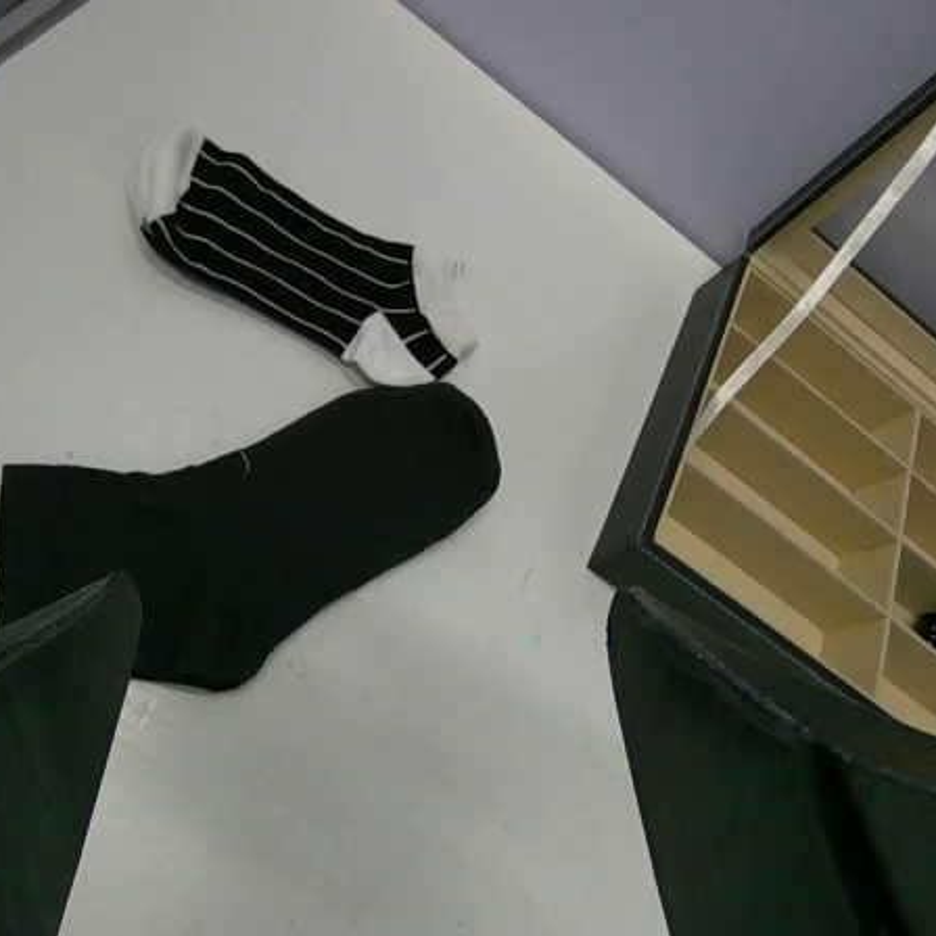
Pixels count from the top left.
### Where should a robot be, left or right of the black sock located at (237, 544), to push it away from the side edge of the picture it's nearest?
left

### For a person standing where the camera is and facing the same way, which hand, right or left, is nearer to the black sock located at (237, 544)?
left

